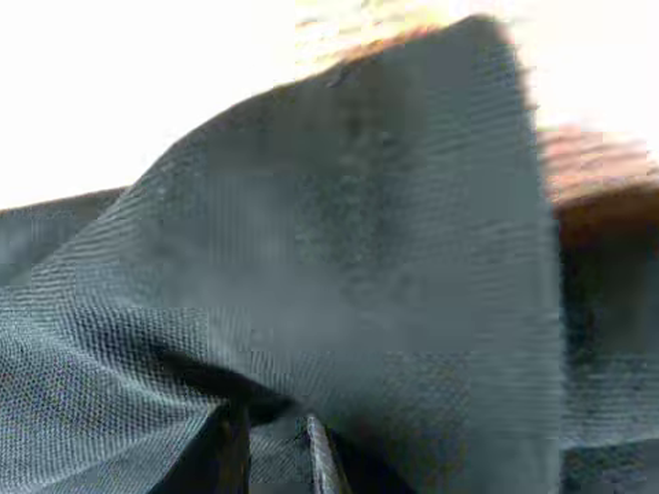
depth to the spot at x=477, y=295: 0.081 m
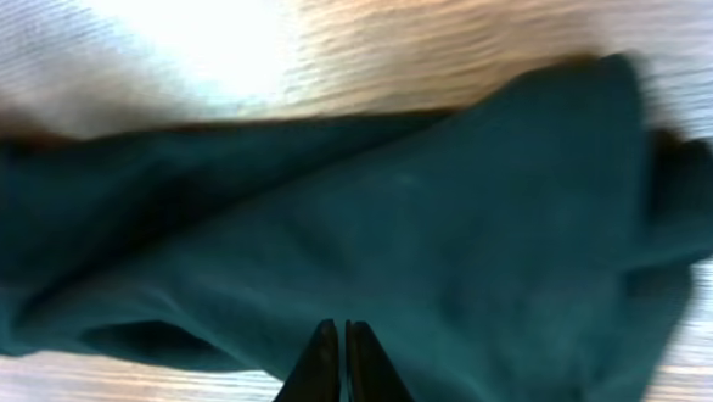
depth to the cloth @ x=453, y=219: 0.137 m
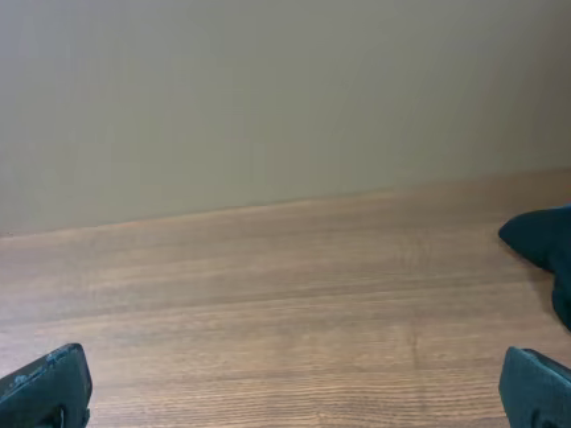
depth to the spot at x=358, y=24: 0.512 m
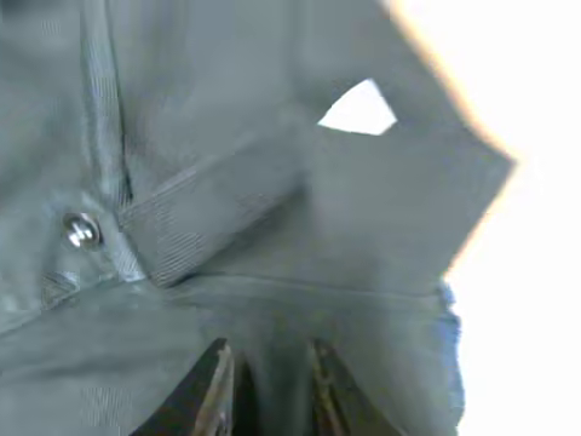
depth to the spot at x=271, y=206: 0.141 m
